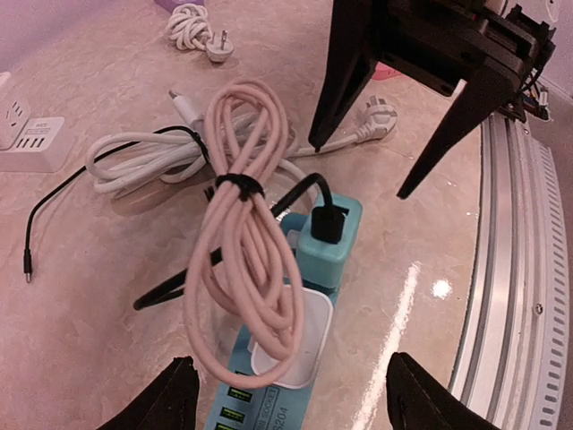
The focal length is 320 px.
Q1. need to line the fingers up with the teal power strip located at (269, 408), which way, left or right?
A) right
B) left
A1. B

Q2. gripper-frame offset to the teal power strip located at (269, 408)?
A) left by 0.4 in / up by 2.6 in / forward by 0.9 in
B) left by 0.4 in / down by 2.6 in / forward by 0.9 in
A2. B

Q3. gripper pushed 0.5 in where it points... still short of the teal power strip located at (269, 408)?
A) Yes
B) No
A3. A

